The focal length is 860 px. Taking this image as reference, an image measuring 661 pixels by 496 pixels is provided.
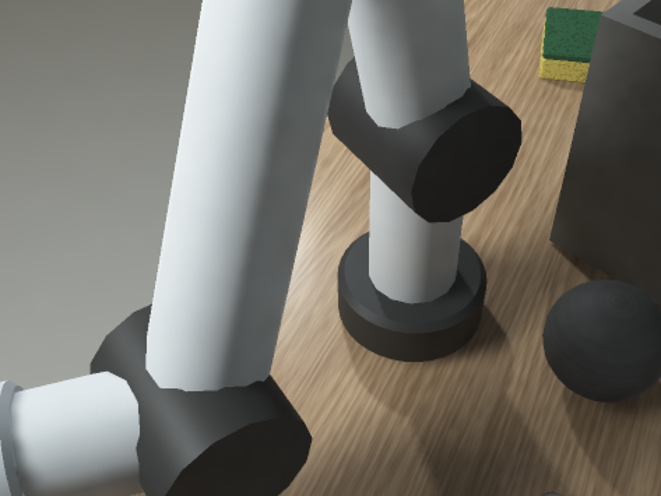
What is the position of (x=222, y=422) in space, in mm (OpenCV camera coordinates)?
(-40, 65, 319)

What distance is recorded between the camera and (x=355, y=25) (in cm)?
36.8

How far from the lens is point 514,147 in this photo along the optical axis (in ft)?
1.40

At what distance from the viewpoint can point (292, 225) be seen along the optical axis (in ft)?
1.04

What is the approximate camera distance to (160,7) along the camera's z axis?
243.5 centimetres

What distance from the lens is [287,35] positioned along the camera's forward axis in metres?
0.28

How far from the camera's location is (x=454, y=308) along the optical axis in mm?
493

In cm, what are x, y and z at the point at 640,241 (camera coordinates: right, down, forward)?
(18.5, -0.4, 51.7)

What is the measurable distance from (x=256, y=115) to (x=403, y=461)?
245 millimetres

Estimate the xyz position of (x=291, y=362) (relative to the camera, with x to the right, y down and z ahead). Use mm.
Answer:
(-23, 68, 512)

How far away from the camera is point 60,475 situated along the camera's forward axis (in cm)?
32.8

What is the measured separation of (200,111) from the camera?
0.980ft

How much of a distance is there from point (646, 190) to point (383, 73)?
0.654 ft

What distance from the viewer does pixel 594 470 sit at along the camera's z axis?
0.46 metres
